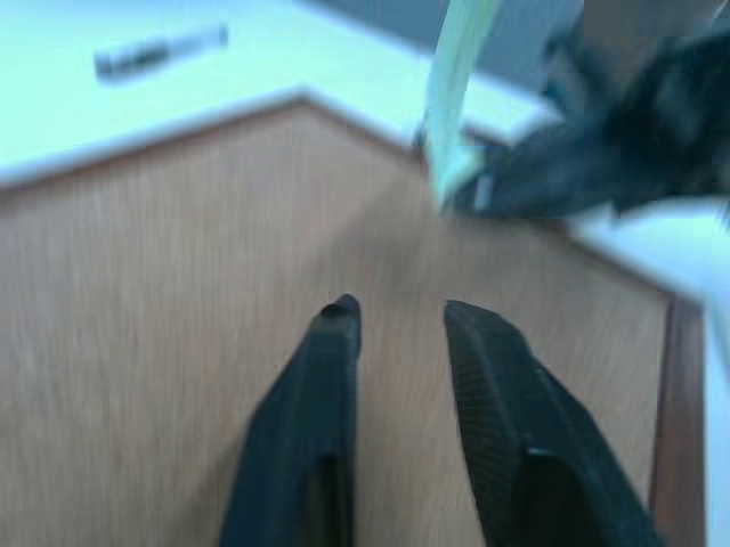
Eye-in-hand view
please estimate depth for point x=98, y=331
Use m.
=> 0.153 m
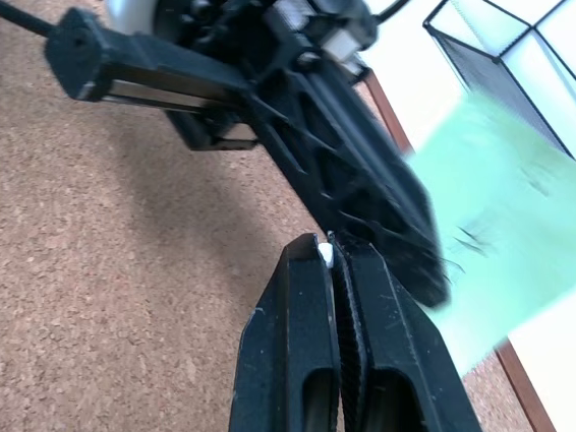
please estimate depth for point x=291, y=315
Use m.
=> 0.066 m
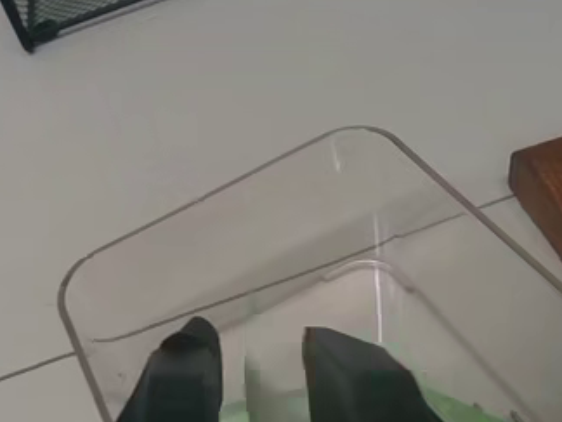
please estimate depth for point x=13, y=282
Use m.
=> 0.234 m
